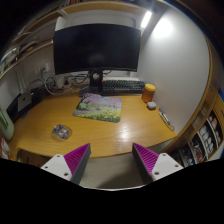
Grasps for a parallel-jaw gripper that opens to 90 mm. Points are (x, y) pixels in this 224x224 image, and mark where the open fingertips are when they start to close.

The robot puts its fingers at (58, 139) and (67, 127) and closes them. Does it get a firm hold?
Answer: Yes

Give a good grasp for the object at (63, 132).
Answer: [[55, 138], [65, 125]]

